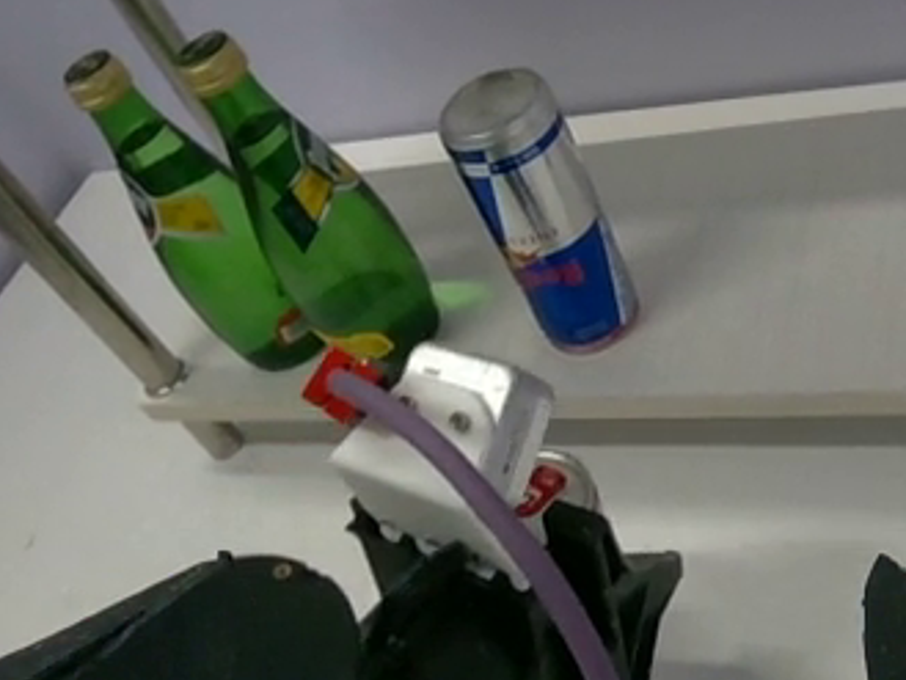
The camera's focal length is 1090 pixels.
The can at (505, 133) lies roughly 13.2 in from the fingertips.
